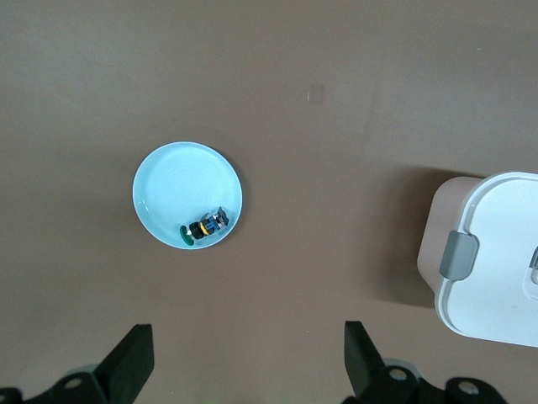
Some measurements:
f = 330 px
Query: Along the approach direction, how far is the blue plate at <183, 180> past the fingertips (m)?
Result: 0.402 m
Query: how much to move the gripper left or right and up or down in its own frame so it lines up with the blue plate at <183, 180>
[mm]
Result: 141 mm left, 70 mm up
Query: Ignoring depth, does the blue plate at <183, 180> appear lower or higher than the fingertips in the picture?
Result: higher
